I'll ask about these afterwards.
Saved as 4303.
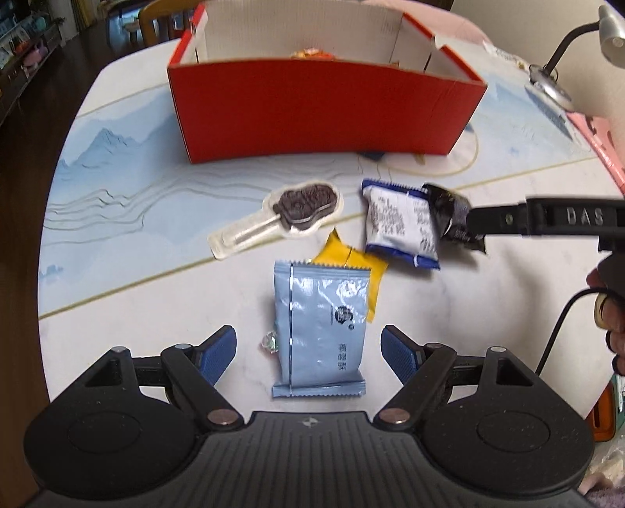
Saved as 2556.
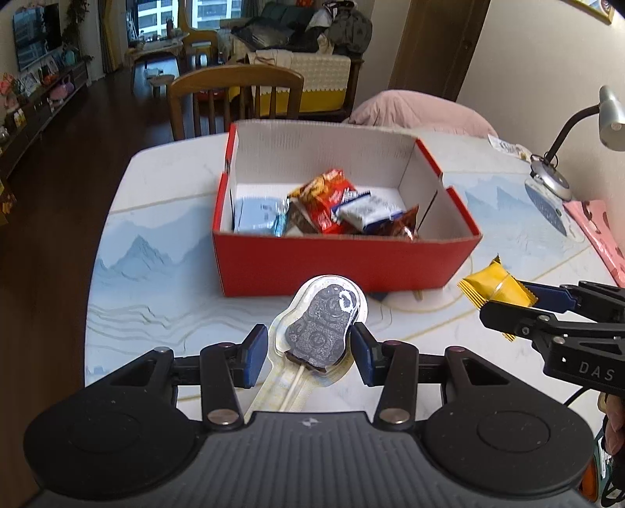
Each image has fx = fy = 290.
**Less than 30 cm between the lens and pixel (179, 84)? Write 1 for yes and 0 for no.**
0

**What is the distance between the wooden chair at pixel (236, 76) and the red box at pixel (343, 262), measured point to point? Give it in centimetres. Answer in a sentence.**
The estimated distance from the red box at pixel (343, 262) to the wooden chair at pixel (236, 76) is 82.8 cm.

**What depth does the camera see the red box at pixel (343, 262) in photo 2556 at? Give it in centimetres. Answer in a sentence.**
Relative to the camera, the red box at pixel (343, 262) in photo 2556 sits at a depth of 28.1 cm.

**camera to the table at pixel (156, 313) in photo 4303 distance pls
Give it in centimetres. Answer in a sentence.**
Measured from the camera, the table at pixel (156, 313) in photo 4303 is 19.3 cm away.

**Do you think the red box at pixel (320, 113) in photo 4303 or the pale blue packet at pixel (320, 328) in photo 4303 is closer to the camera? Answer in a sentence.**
The nearer to the camera, of the red box at pixel (320, 113) in photo 4303 and the pale blue packet at pixel (320, 328) in photo 4303, is the pale blue packet.

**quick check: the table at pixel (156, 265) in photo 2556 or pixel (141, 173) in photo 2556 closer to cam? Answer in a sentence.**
Comparing the table at pixel (156, 265) in photo 2556 with pixel (141, 173) in photo 2556, the nearer to the camera is the table at pixel (156, 265) in photo 2556.

